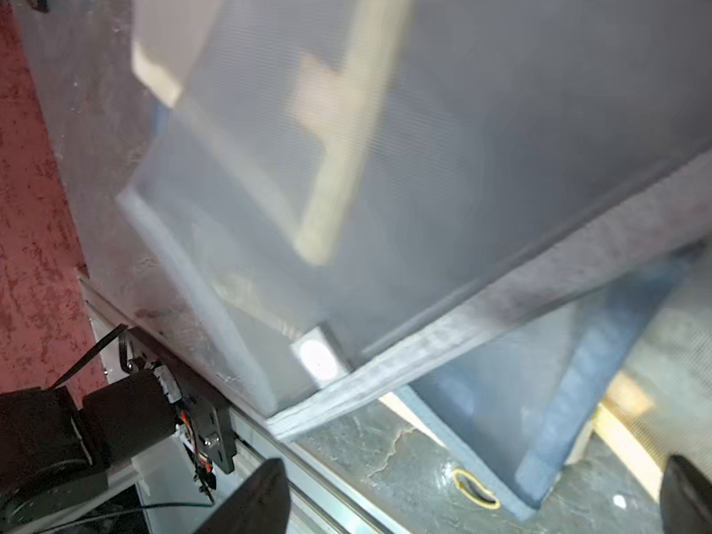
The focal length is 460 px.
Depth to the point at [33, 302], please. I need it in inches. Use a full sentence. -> From the lens, the point at [33, 302] is about 27.6 inches away.
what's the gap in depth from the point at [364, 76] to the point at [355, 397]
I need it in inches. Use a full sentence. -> With the point at [364, 76] set to zero depth, the point at [355, 397] sits at 1.5 inches.
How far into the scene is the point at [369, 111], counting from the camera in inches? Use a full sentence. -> From the lens, the point at [369, 111] is about 5.2 inches away.
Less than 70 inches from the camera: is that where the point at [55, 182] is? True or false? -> true
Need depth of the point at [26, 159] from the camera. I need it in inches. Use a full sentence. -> Measured from the camera, the point at [26, 159] is 26.1 inches away.
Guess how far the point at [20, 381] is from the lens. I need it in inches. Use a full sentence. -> Measured from the camera, the point at [20, 381] is 28.1 inches away.
